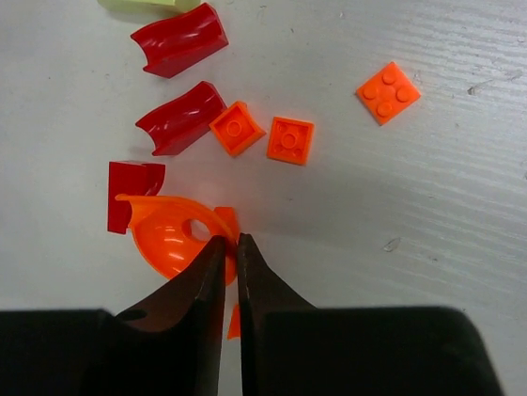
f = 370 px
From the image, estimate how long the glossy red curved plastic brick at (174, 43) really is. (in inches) 1.3 inches
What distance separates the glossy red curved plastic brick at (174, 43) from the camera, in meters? 0.147 meters
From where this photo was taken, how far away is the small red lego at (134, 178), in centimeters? 15.9 centimeters
